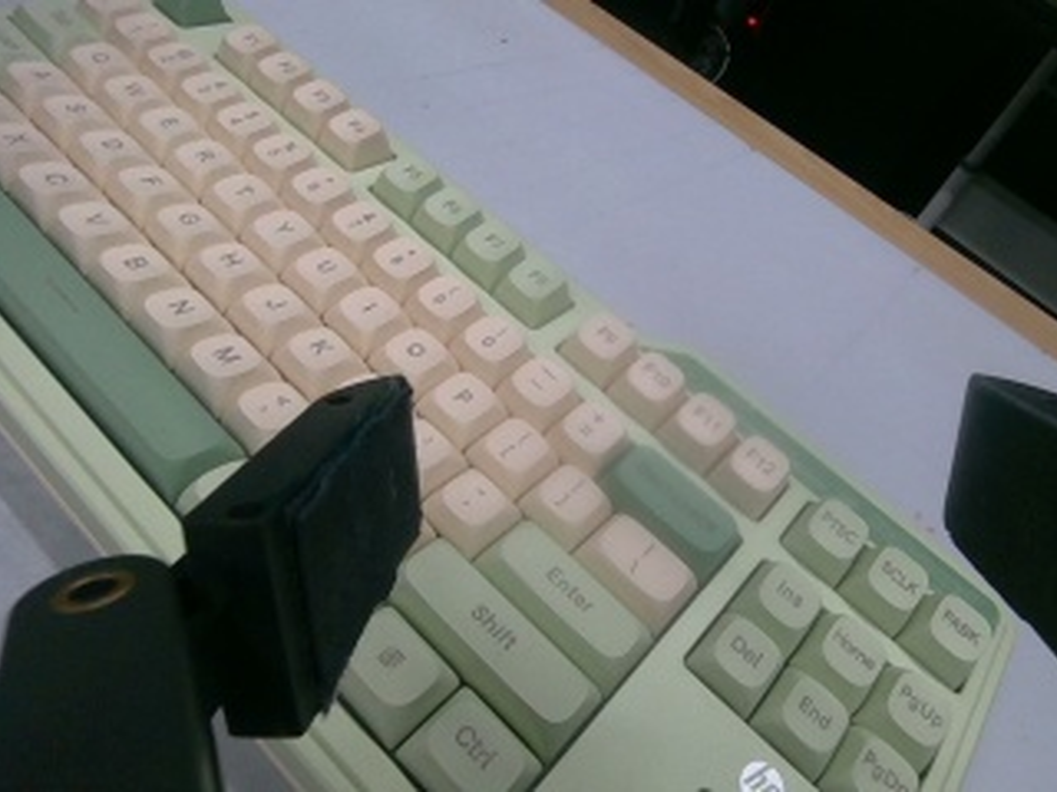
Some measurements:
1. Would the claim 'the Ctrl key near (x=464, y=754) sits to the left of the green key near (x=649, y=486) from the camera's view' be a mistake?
No
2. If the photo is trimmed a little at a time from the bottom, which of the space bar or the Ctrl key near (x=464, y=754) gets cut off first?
The Ctrl key
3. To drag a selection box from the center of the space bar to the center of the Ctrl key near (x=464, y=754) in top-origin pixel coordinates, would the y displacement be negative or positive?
Positive
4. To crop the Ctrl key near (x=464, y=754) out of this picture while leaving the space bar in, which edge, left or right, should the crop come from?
Right
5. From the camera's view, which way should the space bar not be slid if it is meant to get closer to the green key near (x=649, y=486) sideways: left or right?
Left
